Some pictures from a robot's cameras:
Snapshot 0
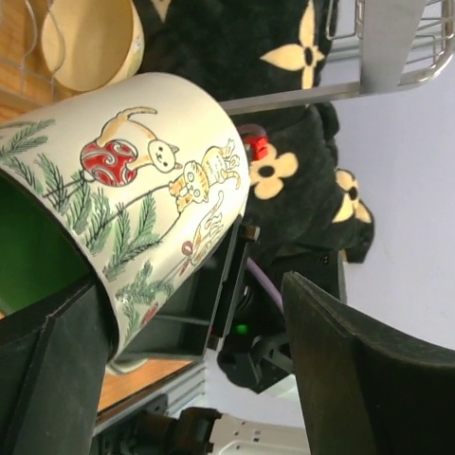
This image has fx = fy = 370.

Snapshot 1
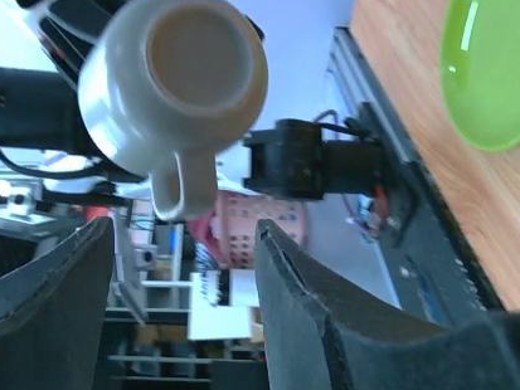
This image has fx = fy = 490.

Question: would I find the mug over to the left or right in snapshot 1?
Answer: left

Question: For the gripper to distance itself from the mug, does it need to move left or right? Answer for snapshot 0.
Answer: right

